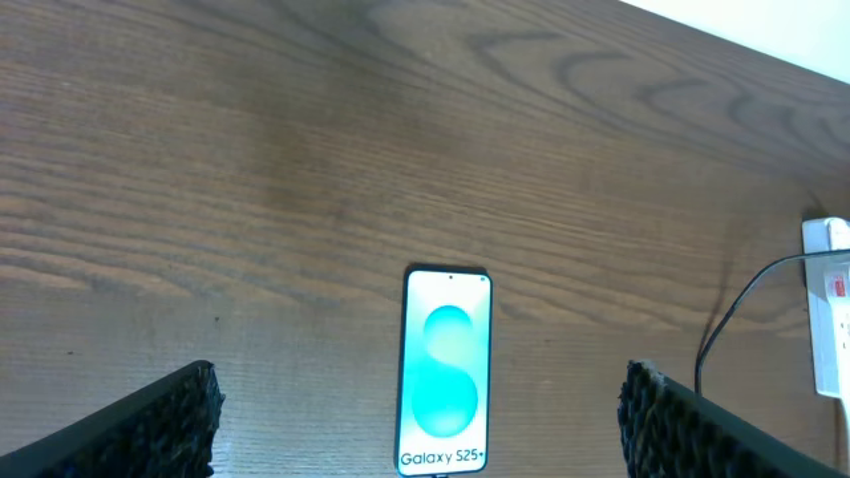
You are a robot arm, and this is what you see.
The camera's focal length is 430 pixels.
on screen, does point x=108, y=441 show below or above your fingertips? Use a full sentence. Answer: In the picture, point x=108, y=441 is below the fingertips.
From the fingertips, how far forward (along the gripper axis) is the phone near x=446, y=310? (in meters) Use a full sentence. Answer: Along where the gripper points, the separation between its tips and the phone is 0.217 m.
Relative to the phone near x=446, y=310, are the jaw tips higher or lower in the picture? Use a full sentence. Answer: In the picture, the jaw tips appear lower than the phone near x=446, y=310.
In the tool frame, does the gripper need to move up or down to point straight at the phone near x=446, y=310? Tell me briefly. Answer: Go down.
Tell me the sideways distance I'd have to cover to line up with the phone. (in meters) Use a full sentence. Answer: Centering the tool tip on the phone calls for a sideways translation of 0.015 m right.
